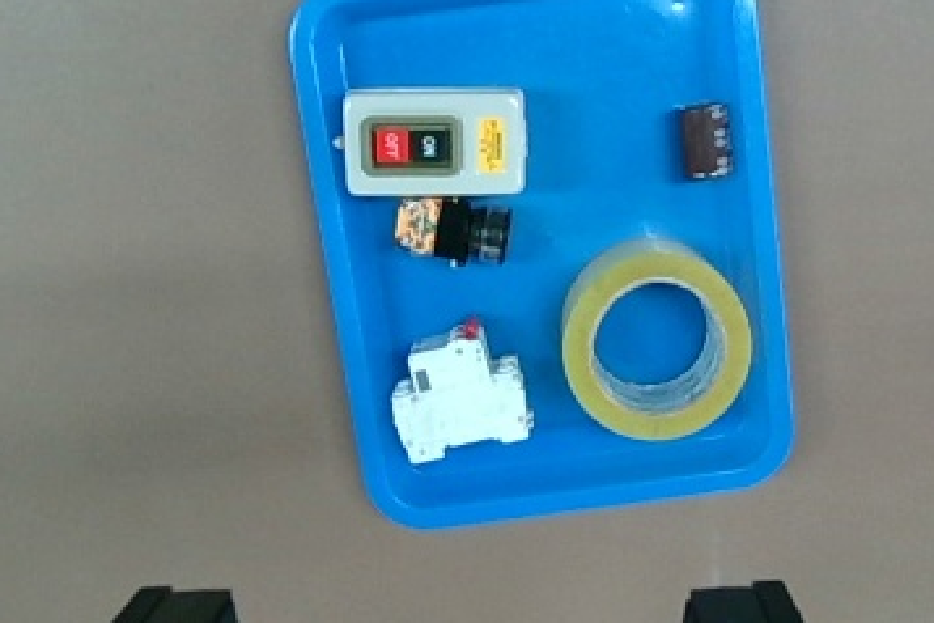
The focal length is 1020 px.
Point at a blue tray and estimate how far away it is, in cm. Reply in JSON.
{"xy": [613, 35], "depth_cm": 59.9}
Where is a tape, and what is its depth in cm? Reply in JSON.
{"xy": [665, 409], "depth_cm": 60.9}
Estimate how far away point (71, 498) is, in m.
0.65
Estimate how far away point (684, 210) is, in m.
0.62
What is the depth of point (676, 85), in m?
0.60
